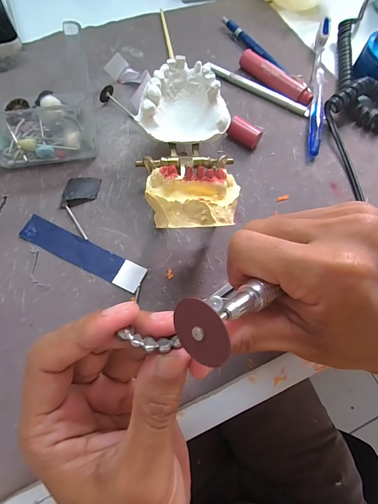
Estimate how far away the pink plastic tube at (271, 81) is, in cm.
30.0
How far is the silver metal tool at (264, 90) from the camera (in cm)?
30.0
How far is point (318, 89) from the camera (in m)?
0.292
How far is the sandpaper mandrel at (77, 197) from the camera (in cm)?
23.8
